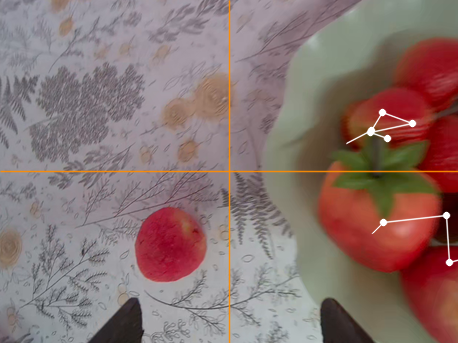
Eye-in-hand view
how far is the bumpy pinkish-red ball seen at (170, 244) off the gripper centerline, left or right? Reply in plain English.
That's 5 centimetres to the left.

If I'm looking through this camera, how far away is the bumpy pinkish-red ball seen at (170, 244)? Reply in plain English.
Roughly 18 centimetres.

